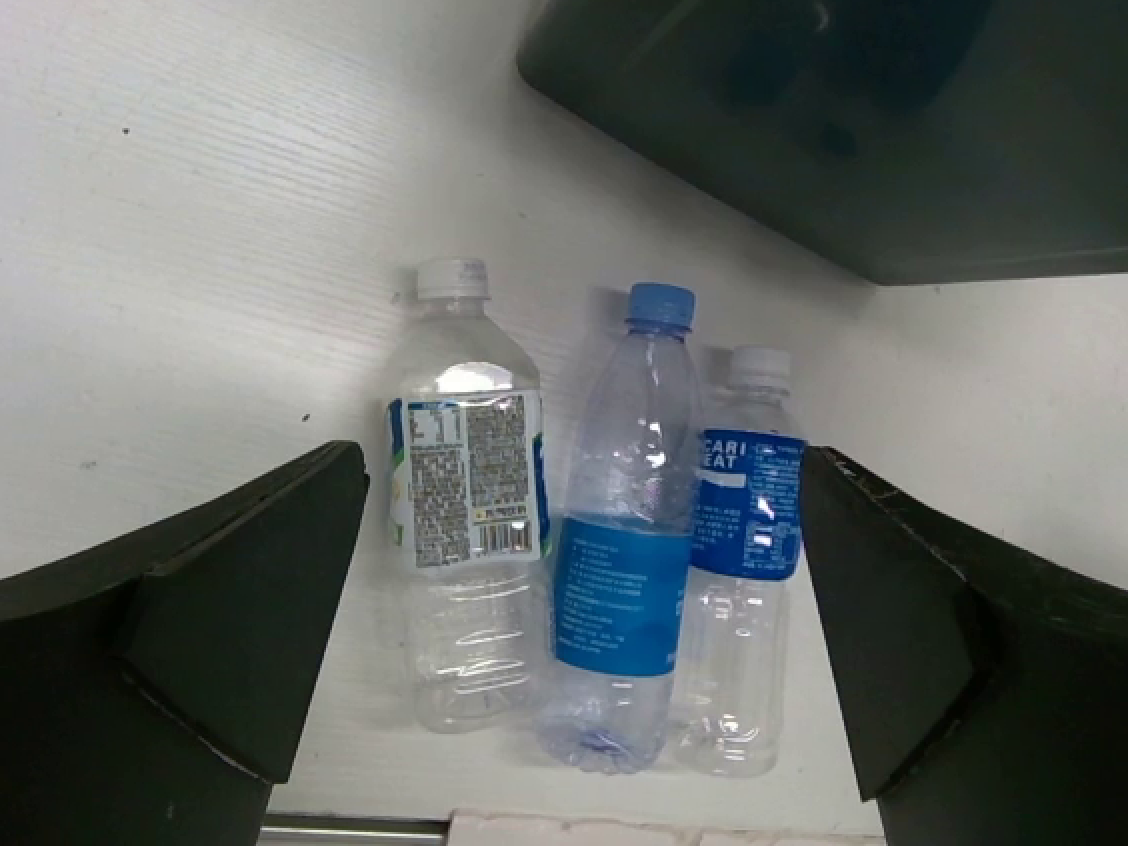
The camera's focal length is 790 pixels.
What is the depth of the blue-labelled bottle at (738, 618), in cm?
38.4
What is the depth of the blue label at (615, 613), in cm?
34.5
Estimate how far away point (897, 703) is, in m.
0.100
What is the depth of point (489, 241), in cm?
38.5
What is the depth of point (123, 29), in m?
0.322
